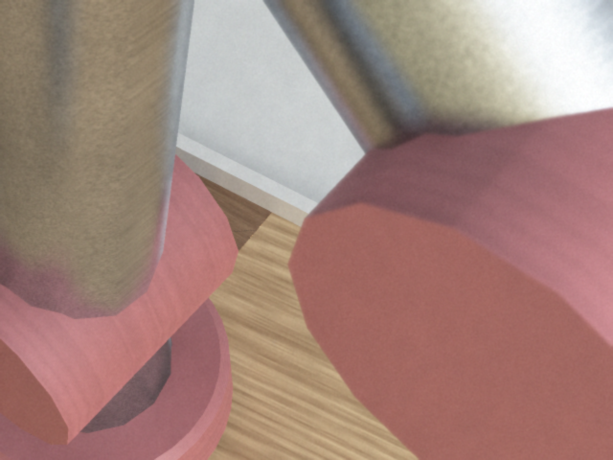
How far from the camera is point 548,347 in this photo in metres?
0.24

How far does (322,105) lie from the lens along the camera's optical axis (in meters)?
0.76

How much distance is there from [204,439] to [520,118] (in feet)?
1.32

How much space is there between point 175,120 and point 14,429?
8.59 inches

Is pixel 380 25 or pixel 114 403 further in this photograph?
pixel 114 403

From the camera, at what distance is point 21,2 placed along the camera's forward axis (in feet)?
1.18

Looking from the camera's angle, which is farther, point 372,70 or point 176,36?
point 176,36

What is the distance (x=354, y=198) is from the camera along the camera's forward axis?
0.845 ft

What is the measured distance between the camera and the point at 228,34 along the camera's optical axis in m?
0.79

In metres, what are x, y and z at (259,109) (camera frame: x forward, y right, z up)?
(0.759, -0.025, 0.063)

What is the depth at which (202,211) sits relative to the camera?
22.23 inches

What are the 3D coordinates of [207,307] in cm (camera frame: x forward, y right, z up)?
(65.5, -4.5, -3.5)

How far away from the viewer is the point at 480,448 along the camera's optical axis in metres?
0.29

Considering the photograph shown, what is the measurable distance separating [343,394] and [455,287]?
1.392 ft

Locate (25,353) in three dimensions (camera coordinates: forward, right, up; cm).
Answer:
(52.1, -10.1, -4.4)

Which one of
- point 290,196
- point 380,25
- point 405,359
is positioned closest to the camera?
point 380,25

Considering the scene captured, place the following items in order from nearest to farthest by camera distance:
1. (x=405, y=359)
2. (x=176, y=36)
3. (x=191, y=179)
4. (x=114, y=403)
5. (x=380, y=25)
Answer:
(x=380, y=25) < (x=405, y=359) < (x=176, y=36) < (x=191, y=179) < (x=114, y=403)

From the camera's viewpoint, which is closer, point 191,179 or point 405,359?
point 405,359

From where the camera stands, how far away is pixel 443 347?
27.0 cm

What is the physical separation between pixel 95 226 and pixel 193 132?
284 millimetres

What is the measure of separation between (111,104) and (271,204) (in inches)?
12.47

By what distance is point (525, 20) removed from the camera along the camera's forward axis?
0.25 metres
